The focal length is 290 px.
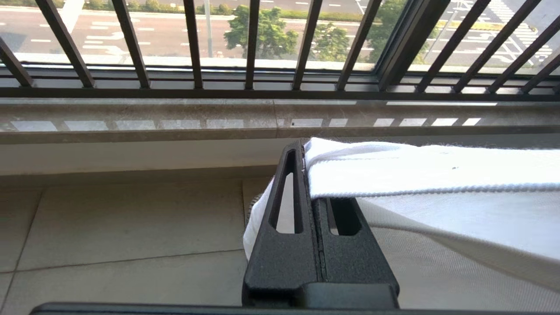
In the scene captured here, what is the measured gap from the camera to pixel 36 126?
0.72 meters
